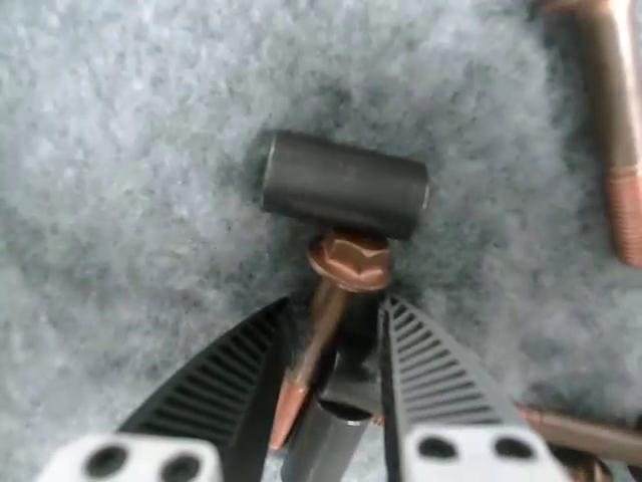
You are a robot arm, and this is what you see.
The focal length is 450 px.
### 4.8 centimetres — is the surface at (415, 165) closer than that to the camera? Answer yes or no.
no

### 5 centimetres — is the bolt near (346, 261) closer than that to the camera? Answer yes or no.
no

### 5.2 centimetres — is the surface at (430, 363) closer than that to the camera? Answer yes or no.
no

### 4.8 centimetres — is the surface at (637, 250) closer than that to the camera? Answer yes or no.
no

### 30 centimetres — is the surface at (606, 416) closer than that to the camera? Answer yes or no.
yes

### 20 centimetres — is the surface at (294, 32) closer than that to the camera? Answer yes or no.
yes

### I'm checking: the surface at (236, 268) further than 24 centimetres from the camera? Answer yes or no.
no

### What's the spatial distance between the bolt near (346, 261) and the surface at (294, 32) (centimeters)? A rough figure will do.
5 centimetres

